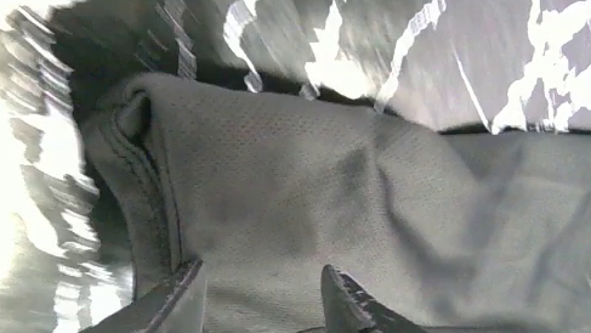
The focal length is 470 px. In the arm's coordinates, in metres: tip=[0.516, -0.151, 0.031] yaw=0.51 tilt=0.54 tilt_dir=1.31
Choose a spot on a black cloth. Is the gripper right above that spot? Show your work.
Black cloth: pixel (364, 196)
Where the gripper would land: (257, 265)
Error right in the image ≈ 0.038 m
Error up in the image ≈ 0.019 m
Image right, in the arm's axes = (cos(yaw), sin(yaw)) = (cos(0.51), sin(0.51)) = (0.873, 0.488)
Image up, in the arm's axes = (-sin(yaw), cos(yaw)) = (-0.488, 0.873)
Move = error right × image right + error up × image up = 0.038 × (0.873, 0.488) + 0.019 × (-0.488, 0.873) = (0.024, 0.035) m
Goal = tip + move = (0.516, -0.151) + (0.024, 0.035) = (0.540, -0.116) m
Distance to move = √(0.024² + 0.035²) = 0.042 m
Lined up (within 0.02 m)? 0.042 ≥ 0.02, so no
